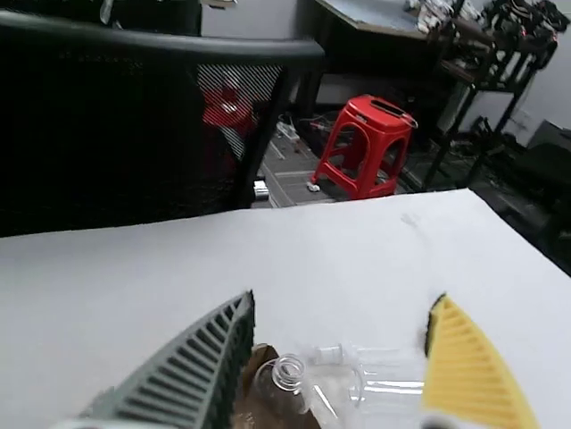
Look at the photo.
How far is point [136, 385] from where the picture was taken? Answer in centimetres. The depth of point [136, 385] is 8.3 cm.
How much greater is the camera distance to the red stool at [370, 147] than to the black chair at [135, 117]? Answer in centimetres. The depth of the red stool at [370, 147] minus the depth of the black chair at [135, 117] comes out to 110.4 cm.
From where this photo was taken, how far away is point [478, 202]? Answer in centimetres. Looking through the camera, point [478, 202] is about 66.4 cm away.
